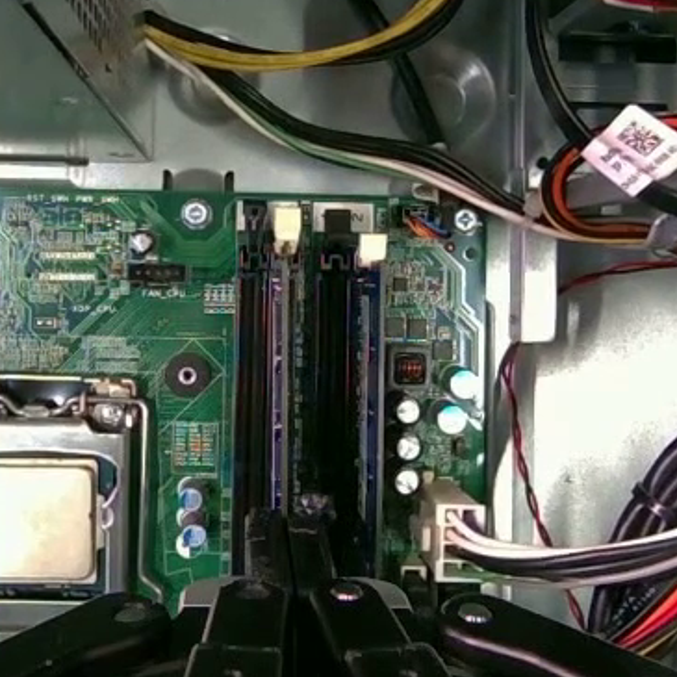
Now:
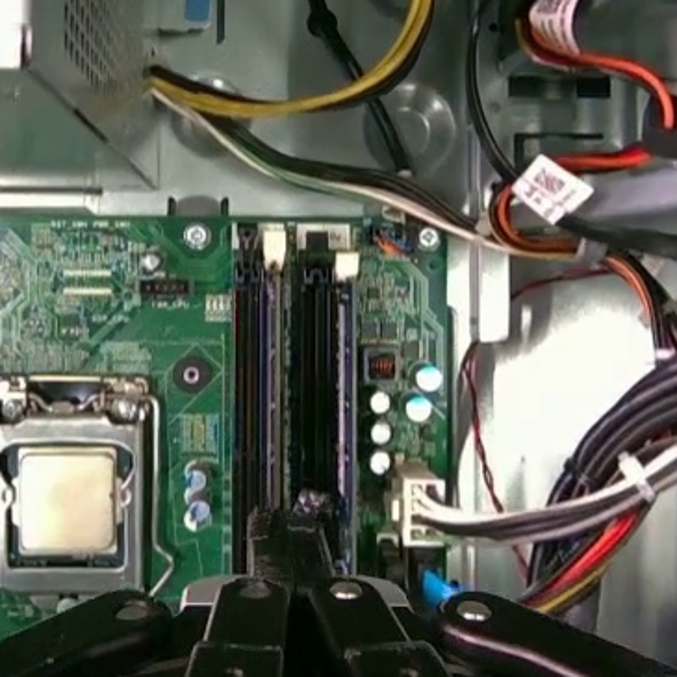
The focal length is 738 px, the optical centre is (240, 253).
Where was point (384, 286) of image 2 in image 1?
[413, 276]
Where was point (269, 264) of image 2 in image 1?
[281, 246]
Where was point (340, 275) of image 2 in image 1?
[364, 260]
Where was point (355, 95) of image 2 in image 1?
[385, 43]
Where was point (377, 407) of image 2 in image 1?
[404, 416]
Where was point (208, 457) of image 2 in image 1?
[205, 472]
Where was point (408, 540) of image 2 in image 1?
[441, 576]
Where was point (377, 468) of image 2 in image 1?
[403, 488]
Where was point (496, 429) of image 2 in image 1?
[536, 444]
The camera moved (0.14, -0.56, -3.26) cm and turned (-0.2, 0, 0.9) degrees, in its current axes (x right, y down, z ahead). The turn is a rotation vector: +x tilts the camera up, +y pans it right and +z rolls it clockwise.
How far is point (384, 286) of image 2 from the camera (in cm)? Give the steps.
Same point in image 1: (413, 276)
Lens distortion: small
Without the rotation = (413, 276) rotated by (0.2, 0, -0.9) degrees = (413, 271)
Shift in x = 413 - 384 = 29 px
Pixels from centre = 413 - 240 = 173 px
Depth = (focal length × move right - pixels from centre × move ahead) / shift = (738 × 0.14 - 173 × (-3.26)) / 29 = (103.32 - (-563.98)) / 29 = 667.3 / 29 = 23.0 cm
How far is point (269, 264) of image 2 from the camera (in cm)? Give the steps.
Same point in image 1: (281, 246)
Lens distortion: small
Without the rotation = (281, 246) rotated by (0.2, 0, -0.9) degrees = (281, 243)
Shift in y = 243 - 264 = -21 px
Pixels from centre = 243 - 253 = -10 px
Depth = (focal length × move down - pixels from centre × move ahead) / shift = (738 × (-0.56) - (-10) × (-3.26)) / (-21) = (-413.28 - 32.6) / (-21) = -445.88 / (-21) = 21.2 cm
